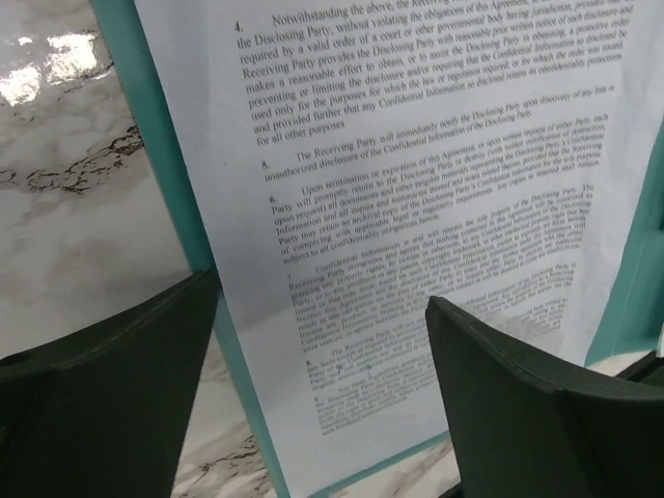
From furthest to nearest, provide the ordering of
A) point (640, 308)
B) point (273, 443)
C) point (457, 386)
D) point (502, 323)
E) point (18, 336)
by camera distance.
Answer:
point (640, 308) > point (502, 323) > point (273, 443) > point (18, 336) > point (457, 386)

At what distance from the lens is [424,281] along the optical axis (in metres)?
0.192

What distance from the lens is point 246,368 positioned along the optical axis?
0.588 ft

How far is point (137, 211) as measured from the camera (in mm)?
134

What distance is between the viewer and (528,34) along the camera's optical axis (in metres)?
0.159

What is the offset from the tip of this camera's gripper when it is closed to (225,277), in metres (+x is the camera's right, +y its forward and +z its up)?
(-0.035, 0.004, 0.010)

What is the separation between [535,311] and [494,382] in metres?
0.164

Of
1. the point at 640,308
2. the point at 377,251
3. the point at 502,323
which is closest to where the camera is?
the point at 377,251

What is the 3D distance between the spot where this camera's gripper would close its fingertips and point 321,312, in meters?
0.033

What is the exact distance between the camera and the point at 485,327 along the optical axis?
111 millimetres

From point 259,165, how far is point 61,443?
10.0 cm

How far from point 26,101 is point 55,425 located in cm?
9.2

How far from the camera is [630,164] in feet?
0.693

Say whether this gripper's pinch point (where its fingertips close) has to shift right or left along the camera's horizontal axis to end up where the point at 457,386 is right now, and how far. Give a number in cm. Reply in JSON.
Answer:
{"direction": "right", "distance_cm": 4.2}

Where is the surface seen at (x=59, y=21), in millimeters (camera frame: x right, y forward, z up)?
(-73, 106, 62)

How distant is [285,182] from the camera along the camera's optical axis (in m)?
0.149

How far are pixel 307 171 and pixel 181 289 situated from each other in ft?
0.200

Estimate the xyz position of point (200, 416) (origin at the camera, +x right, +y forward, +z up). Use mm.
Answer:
(-60, 181, -73)

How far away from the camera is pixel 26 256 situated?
0.418ft

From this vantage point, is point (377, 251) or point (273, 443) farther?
point (273, 443)

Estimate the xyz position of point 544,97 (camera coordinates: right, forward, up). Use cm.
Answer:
(9.1, 17.5, 6.8)

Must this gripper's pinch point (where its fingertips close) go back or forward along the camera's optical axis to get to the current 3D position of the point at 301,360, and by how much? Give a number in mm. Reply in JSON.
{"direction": "forward", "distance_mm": 40}

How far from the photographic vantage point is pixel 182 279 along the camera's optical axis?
0.492 feet

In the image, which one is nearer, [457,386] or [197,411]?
[457,386]

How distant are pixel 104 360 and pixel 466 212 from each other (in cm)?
15.5

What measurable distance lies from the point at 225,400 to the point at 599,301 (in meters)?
0.229

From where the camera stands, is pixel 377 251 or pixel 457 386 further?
pixel 377 251
